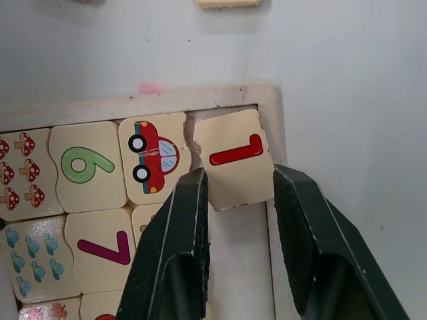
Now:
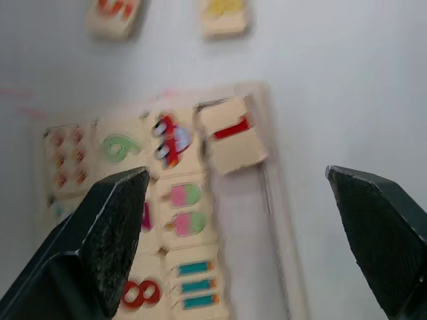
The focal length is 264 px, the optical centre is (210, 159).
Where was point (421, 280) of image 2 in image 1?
on the gripper
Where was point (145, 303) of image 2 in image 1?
out of view
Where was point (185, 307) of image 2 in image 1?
out of view
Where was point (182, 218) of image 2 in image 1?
hidden
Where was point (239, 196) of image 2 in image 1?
[237, 227]
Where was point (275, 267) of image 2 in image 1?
[272, 304]
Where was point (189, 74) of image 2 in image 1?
[179, 64]
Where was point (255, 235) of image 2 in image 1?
[253, 271]
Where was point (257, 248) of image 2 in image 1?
[253, 284]
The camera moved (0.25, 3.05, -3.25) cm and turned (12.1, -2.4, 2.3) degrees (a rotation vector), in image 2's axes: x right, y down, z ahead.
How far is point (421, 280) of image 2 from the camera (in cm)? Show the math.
In image 1: it moves with the camera, so can't triangulate
Depth ~ 5.9 cm
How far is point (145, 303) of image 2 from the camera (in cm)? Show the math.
In image 1: out of view, so can't triangulate
Depth ~ 12.8 cm
